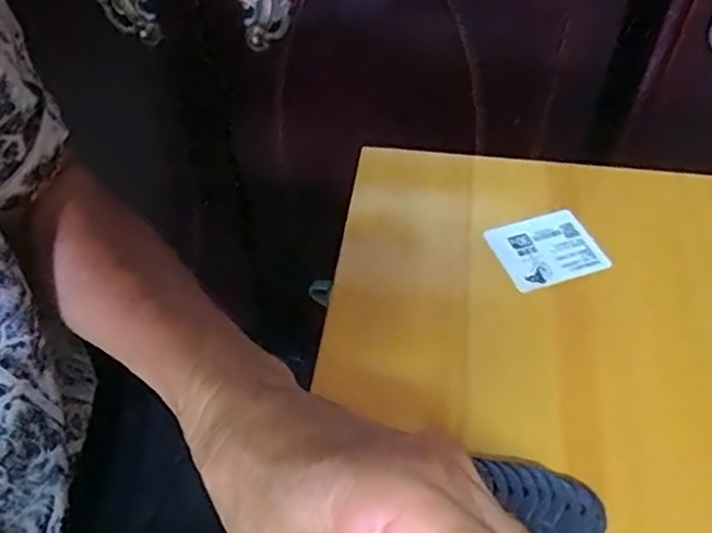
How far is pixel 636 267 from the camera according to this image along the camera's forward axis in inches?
14.55

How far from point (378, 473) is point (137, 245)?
18.9 centimetres

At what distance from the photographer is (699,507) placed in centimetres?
28.1

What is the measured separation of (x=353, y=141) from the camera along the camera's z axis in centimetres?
58.3

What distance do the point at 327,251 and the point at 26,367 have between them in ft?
1.25

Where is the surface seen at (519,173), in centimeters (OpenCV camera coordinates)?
(10.8, -6.1, 43.0)

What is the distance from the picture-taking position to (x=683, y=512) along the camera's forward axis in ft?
0.92

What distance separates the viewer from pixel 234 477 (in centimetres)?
19.4

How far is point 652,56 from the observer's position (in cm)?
51.4

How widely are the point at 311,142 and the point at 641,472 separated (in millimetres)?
403

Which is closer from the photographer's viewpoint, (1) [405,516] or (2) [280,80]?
(1) [405,516]

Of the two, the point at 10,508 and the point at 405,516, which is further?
the point at 10,508

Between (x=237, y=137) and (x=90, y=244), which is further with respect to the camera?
(x=237, y=137)

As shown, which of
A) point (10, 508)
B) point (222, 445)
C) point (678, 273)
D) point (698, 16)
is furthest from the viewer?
point (698, 16)

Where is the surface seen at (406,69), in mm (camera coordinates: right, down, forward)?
(41, -161, 532)

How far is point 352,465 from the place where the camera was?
0.18 m

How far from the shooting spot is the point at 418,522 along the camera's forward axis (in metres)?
0.17

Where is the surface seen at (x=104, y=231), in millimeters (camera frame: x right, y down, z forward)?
(-120, -17, 312)

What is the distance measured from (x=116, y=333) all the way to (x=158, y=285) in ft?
0.09

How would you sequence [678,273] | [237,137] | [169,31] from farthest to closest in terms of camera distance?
[237,137], [169,31], [678,273]

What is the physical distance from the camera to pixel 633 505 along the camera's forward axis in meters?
0.28

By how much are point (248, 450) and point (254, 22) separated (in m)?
0.42

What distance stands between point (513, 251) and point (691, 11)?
0.795ft
